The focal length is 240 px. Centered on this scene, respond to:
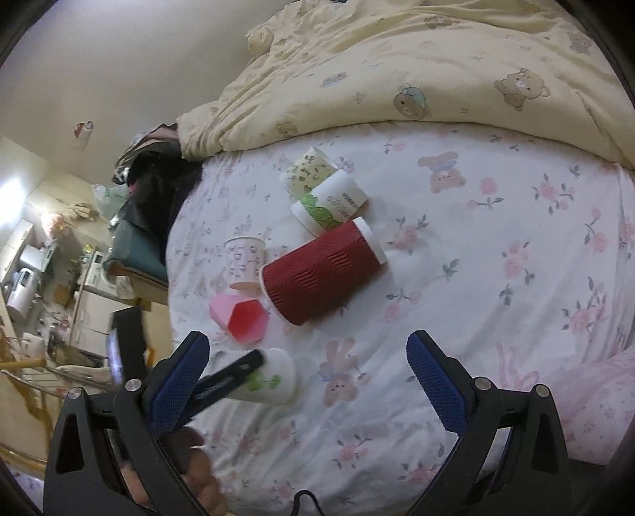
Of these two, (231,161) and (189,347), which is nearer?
(189,347)

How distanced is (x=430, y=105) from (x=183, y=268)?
638 millimetres

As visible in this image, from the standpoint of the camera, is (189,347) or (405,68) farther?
(405,68)

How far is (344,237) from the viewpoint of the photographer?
0.248 meters

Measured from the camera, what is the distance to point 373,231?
0.947 feet

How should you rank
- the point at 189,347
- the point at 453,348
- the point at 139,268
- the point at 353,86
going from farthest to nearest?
the point at 139,268, the point at 353,86, the point at 453,348, the point at 189,347

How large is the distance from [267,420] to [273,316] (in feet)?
0.497

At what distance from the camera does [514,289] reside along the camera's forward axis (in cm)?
15.6

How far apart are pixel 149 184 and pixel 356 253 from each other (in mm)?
987

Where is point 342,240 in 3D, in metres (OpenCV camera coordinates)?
(0.036, -0.024, 0.248)

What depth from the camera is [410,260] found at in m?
0.246

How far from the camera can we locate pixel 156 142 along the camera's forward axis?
39.13 inches

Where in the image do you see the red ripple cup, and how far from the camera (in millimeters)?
(318,274), 248 millimeters

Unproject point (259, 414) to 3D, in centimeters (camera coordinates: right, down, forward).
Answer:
(-6.7, 21.0, 28.9)

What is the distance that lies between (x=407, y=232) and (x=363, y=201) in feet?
0.227

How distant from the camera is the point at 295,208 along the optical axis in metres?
0.300

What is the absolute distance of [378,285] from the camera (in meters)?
0.263

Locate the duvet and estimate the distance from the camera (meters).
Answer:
[397, 79], 0.248 meters

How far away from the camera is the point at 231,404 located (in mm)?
322
